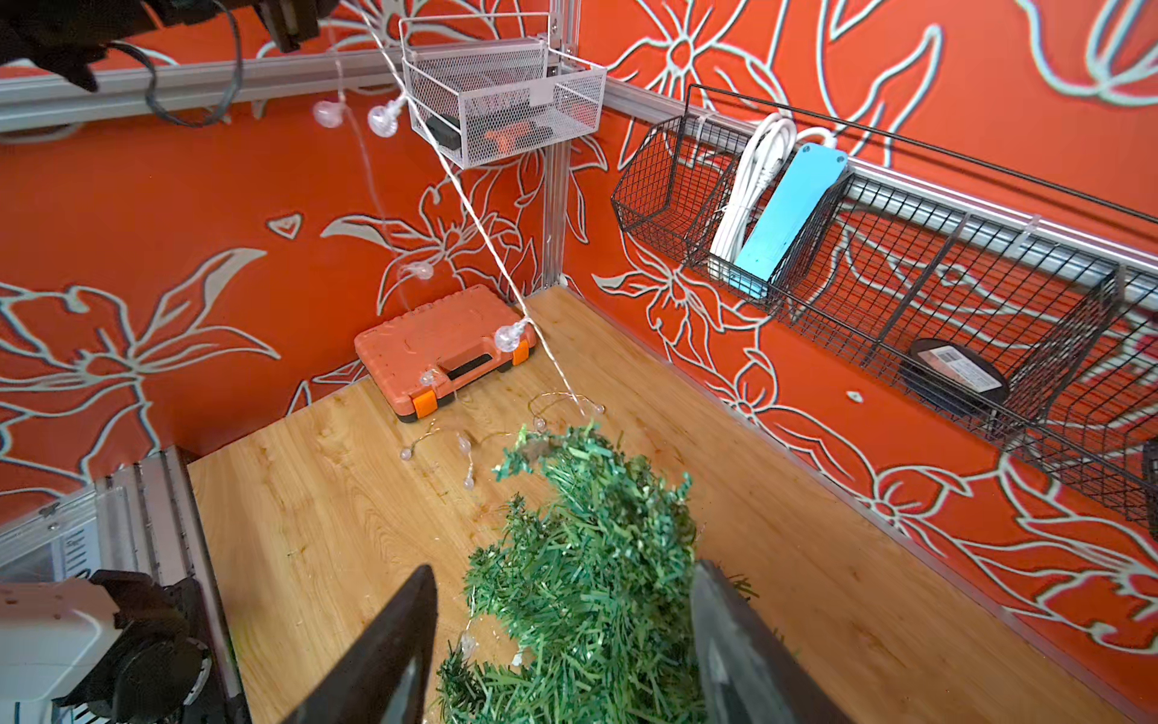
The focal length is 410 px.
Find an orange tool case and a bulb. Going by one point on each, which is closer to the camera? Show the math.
Orange tool case: pixel (440, 340), depth ≈ 71.0 cm
Bulb: pixel (327, 109), depth ≈ 52.1 cm
Depths: 52.1 < 71.0
Closer to the camera: bulb
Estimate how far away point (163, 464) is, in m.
0.582
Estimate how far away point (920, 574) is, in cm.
54.4
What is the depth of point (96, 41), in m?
0.202
